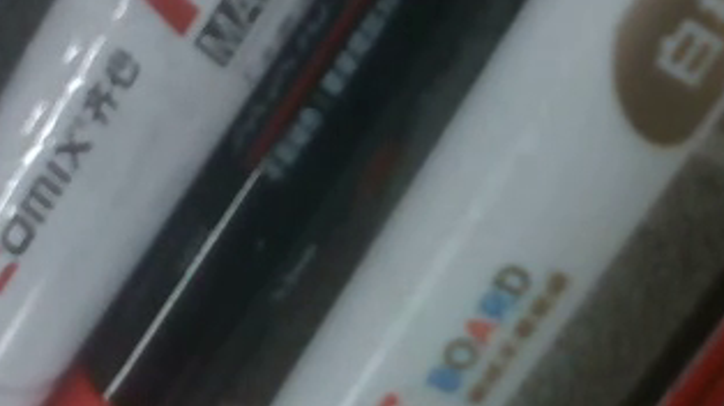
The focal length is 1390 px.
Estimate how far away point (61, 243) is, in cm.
10.3
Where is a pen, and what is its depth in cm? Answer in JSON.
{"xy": [614, 72], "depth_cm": 9.6}
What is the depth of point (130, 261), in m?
0.107
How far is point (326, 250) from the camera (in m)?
0.111
